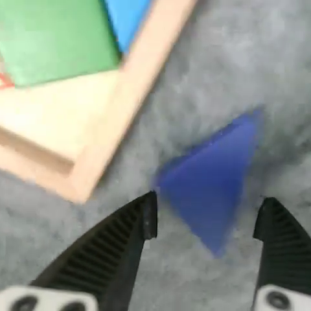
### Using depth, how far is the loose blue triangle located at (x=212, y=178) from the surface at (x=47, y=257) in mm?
89 millimeters

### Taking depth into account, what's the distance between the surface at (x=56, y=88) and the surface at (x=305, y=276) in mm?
99 millimeters

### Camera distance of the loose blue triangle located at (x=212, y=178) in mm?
112 millimeters

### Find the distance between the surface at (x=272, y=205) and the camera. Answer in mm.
114 millimeters

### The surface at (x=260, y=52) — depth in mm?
101 millimeters

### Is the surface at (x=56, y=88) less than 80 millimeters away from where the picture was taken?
nope

